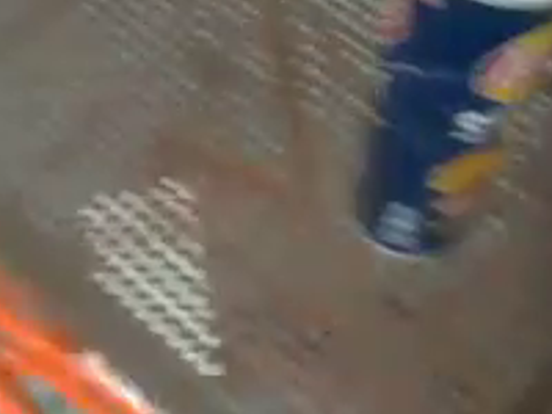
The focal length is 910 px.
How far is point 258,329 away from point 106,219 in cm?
11.4

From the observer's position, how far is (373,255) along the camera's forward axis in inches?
20.50

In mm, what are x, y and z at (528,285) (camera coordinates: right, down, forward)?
(138, 44, 509)

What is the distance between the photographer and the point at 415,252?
516 millimetres

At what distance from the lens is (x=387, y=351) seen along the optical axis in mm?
496

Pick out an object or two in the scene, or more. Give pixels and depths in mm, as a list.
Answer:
- chip can (489, 34): 350 mm

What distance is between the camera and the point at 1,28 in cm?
58.7

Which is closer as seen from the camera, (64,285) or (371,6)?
(64,285)

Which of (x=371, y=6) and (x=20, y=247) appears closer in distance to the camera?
(x=20, y=247)

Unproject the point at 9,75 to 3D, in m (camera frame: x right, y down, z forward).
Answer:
(-0.170, -0.083, 0.574)

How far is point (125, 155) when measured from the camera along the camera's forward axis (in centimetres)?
55.4

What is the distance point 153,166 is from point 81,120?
0.058m

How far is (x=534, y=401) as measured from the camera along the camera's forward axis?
0.475 metres

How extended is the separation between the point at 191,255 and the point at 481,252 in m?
0.163

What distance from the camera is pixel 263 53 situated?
0.581m

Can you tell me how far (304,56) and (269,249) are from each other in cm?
13.3

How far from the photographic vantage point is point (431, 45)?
0.370 metres
